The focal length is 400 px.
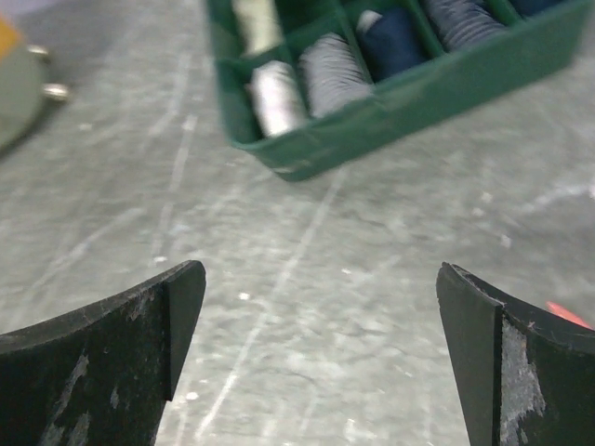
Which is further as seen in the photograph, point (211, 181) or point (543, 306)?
point (211, 181)

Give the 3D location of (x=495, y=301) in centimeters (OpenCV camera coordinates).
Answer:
(5.0, 2.0, 9.7)

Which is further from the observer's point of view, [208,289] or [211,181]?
[211,181]

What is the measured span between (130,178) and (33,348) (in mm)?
446

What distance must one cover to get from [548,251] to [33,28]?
0.859 metres

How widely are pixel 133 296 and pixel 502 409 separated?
9.7 cm

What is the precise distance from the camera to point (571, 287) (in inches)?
10.43

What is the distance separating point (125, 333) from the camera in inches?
3.91

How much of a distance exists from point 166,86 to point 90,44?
0.211 meters

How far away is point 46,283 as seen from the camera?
48.6 centimetres

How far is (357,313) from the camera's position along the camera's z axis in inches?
12.72

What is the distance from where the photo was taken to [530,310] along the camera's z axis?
0.298ft

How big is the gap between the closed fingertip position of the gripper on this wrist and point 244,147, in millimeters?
194

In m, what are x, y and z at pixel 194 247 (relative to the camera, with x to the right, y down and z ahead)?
(-0.102, 0.025, 0.416)

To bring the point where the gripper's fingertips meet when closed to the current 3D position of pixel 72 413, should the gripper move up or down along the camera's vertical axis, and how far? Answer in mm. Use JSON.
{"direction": "down", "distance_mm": 18}

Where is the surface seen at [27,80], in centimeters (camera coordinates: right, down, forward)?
(-34.6, -18.4, 55.0)

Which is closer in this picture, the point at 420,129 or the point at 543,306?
the point at 543,306

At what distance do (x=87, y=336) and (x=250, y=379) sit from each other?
275 millimetres

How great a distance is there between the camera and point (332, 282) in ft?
1.121

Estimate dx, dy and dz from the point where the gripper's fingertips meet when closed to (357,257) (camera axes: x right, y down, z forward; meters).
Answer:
(0.043, 0.012, 0.191)

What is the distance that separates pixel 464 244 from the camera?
0.306 metres

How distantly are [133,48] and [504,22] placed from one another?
0.497 metres

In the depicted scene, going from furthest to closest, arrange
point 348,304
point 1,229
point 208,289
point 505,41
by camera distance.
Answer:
point 1,229, point 208,289, point 348,304, point 505,41

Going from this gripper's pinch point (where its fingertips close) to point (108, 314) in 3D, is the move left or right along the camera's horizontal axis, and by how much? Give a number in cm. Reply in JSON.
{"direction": "left", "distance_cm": 5.4}

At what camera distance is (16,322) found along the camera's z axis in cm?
48.2

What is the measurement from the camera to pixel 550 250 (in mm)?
278

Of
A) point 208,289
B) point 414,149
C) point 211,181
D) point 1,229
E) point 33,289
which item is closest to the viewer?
point 414,149
